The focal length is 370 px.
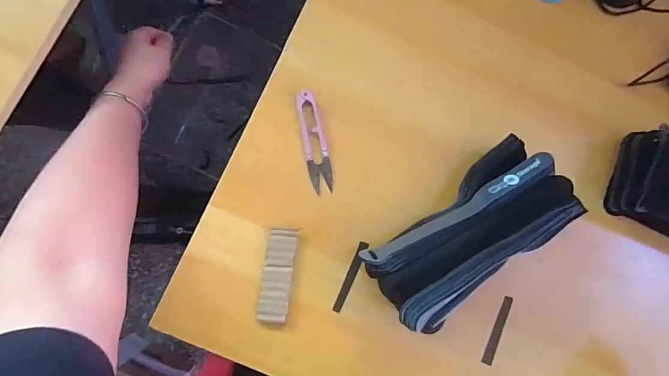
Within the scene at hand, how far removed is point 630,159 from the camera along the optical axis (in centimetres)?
39.2

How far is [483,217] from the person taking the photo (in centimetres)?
32.3

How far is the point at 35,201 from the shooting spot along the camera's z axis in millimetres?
278

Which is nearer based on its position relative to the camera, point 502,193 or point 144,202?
point 502,193

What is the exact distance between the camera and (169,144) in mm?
835

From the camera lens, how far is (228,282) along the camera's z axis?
35.6 cm

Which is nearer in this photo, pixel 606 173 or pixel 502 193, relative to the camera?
pixel 502 193

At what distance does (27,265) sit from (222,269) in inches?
5.91

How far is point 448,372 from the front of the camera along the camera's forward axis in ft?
1.36

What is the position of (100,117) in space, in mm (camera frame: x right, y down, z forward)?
(-211, -63, 335)

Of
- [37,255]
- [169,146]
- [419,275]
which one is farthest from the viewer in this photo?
[169,146]

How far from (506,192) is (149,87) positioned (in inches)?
14.88

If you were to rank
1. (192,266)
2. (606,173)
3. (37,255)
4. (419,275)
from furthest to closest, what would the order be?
1. (606,173)
2. (192,266)
3. (419,275)
4. (37,255)

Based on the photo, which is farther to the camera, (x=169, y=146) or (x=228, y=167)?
(x=169, y=146)

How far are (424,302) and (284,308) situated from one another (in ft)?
0.43

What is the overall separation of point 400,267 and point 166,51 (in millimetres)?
365

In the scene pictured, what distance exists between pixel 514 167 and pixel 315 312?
0.781 ft

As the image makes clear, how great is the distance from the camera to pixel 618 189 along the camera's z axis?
1.295 ft

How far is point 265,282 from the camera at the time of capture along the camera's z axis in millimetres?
354

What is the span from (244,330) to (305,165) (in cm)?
16.8

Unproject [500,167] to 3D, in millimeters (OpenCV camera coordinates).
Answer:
(158, -19, 353)

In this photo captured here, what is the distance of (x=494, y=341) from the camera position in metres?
0.38

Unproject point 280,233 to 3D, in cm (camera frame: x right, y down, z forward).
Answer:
(-5.2, 4.4, 35.9)
